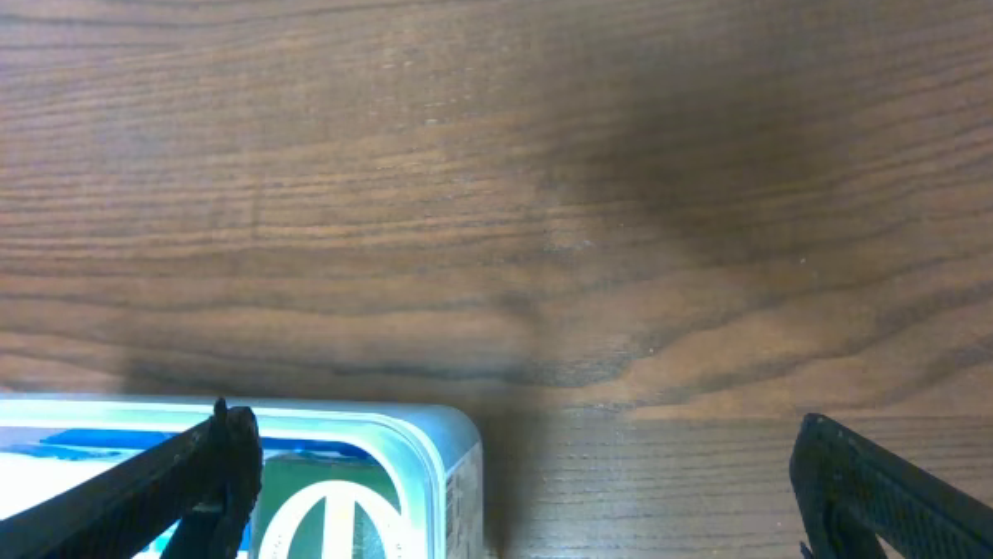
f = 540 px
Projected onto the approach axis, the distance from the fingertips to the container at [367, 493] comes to 5.3 cm.
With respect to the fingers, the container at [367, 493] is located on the left.
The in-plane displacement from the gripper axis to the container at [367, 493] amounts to 5.1 cm left and 6.9 cm down.
